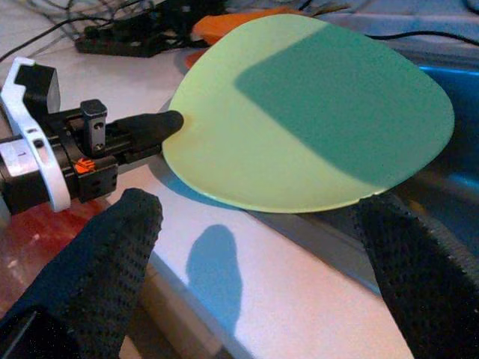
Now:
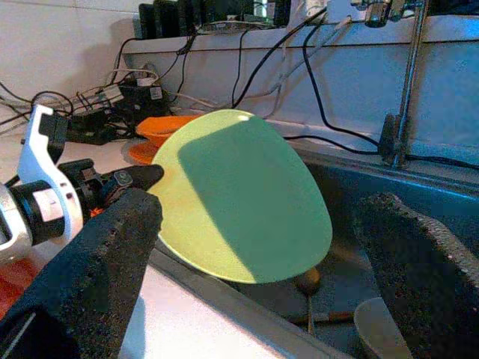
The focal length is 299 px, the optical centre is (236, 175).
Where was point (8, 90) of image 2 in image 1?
out of view
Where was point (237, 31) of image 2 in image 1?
out of view
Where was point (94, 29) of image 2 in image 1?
out of view
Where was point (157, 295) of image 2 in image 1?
[261, 255]
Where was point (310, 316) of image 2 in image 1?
hidden
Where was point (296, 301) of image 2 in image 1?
hidden
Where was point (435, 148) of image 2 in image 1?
out of view
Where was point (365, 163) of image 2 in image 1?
out of view
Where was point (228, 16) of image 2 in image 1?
out of view
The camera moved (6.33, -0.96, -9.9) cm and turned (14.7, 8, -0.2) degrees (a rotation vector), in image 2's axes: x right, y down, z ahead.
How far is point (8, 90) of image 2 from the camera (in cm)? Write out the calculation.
Match in image 1: out of view, so can't triangulate
Depth by eye ≈ 79.9 cm
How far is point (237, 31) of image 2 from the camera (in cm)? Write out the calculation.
Match in image 1: out of view, so can't triangulate
Depth by eye ≈ 65.0 cm
